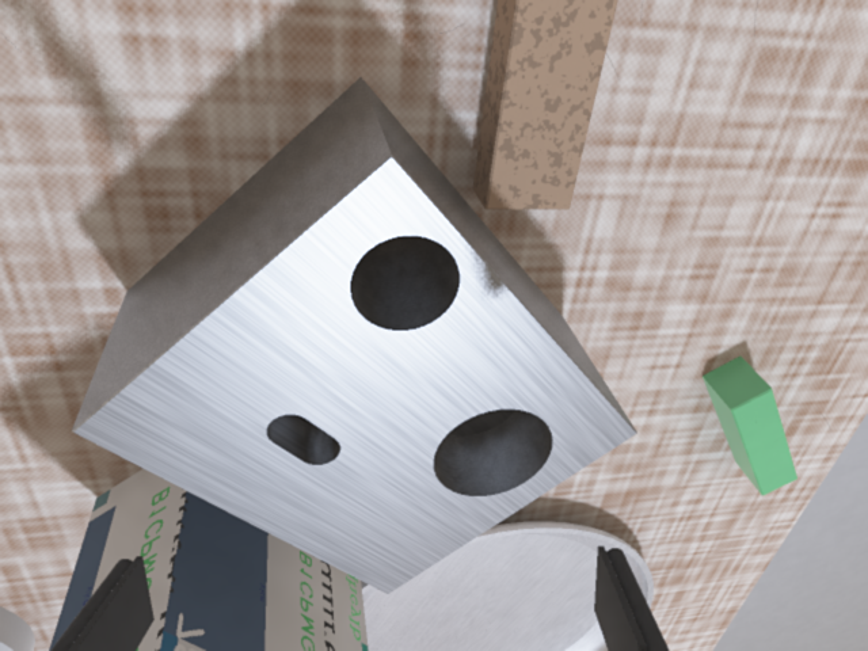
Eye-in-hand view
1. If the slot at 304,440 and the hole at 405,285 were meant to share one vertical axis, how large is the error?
0.066 metres
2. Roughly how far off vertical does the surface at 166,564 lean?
0°
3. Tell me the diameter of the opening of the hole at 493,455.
0.045 metres
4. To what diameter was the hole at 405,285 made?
0.032 metres
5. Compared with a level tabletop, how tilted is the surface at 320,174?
90°
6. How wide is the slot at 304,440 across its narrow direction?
0.014 metres
